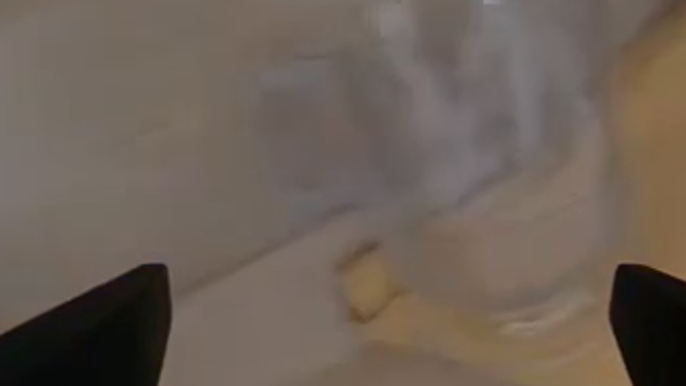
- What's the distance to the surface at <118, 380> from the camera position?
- 8.6 centimeters
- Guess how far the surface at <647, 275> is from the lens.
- 9.8 centimeters
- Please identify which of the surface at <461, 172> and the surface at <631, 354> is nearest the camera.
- the surface at <631, 354>
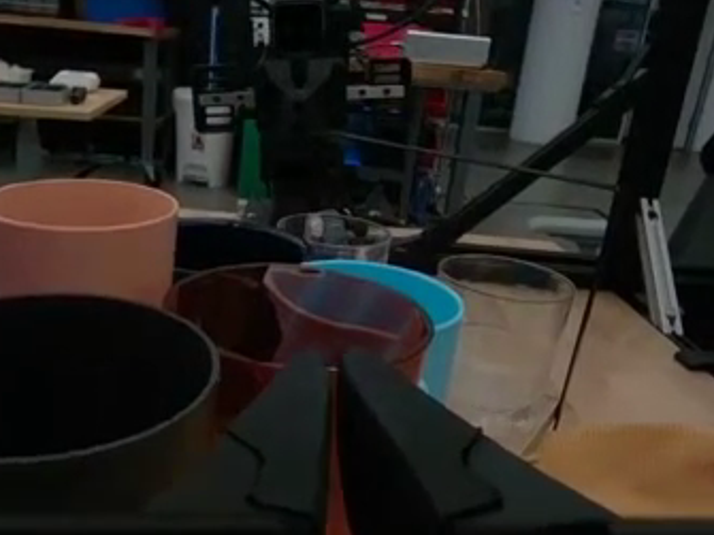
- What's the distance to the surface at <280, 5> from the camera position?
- 57.5 centimeters
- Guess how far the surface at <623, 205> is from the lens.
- 79.7 centimeters
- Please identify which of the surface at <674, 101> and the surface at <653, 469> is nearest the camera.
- the surface at <653, 469>
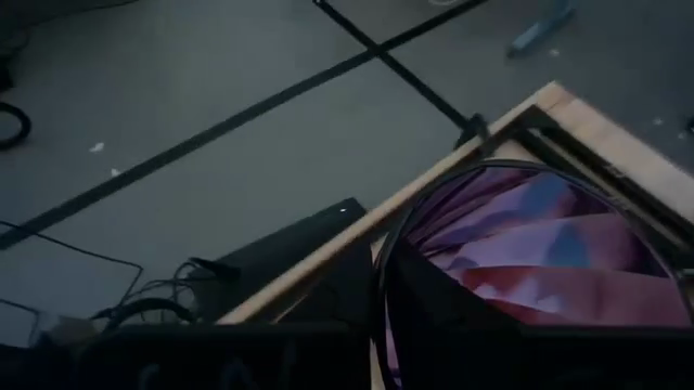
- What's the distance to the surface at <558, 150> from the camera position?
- 59.0 centimeters
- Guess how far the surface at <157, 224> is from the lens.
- 140.4 centimeters
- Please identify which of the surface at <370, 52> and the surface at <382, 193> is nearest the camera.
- the surface at <382, 193>
